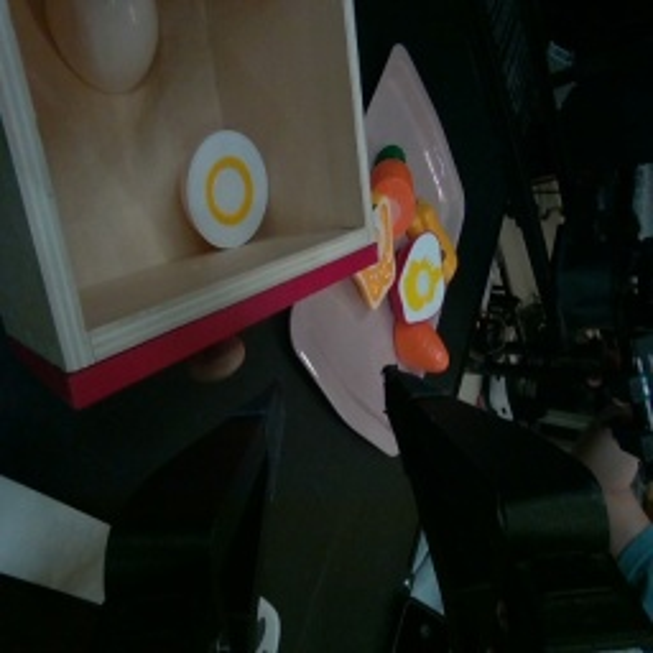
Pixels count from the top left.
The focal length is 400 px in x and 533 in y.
whether point [544, 549] is farther from the viewer than point [54, 256]

nope

Distance from point [381, 121] to point [218, 312] in mm?

around 254mm

how far is point [54, 256] from point [544, 549] in real life
I need it in mm.

around 116mm

Could you tell me how far apart point [478, 164] and point [304, 440] really are in mm?

around 331mm

